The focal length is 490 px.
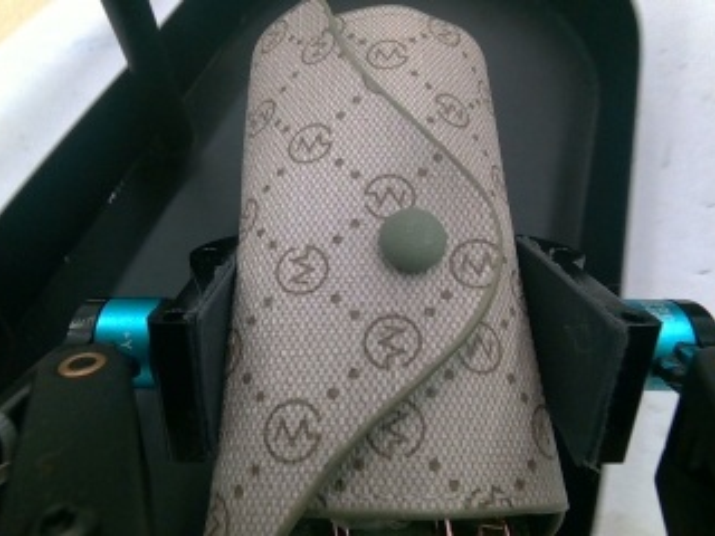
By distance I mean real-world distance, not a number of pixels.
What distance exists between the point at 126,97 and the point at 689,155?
198 millimetres

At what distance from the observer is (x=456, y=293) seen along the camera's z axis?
77mm

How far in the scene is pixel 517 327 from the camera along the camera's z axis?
83 millimetres

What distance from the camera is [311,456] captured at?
68 millimetres

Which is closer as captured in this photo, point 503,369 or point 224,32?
point 503,369

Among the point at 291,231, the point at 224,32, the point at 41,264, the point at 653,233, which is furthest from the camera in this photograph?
the point at 224,32

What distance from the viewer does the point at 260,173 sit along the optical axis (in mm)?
89

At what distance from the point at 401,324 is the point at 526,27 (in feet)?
0.63

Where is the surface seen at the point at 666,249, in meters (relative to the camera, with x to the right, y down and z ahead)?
(0.102, -0.006, 0.163)

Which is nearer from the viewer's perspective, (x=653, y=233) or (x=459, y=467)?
(x=459, y=467)

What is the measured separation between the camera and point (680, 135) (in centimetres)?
18.9

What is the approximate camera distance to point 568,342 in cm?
8.0

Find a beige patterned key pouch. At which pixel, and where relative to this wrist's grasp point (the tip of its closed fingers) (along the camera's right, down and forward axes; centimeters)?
[372,302], offset (-0.3, -0.2, -3.9)

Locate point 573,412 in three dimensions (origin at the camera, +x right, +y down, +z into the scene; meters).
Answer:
(0.035, 0.023, 0.079)

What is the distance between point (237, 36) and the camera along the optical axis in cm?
20.2

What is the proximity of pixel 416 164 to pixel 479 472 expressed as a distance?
0.166 feet

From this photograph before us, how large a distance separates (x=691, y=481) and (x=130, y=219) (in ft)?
0.51

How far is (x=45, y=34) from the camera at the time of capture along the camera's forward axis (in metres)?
0.20
